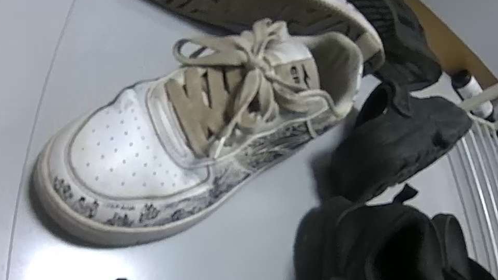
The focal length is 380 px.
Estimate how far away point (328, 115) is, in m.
0.281
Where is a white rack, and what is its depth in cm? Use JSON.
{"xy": [492, 199], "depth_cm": 68.1}
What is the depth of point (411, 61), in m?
0.481
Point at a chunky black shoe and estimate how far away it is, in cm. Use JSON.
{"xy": [412, 66], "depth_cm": 49.0}
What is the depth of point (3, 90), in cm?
25.5
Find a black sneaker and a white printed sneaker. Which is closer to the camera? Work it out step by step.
Black sneaker: pixel (401, 134), depth ~ 36.5 cm
White printed sneaker: pixel (148, 164), depth ~ 22.6 cm
Comparison: 22.6 < 36.5
Closer to the camera: white printed sneaker
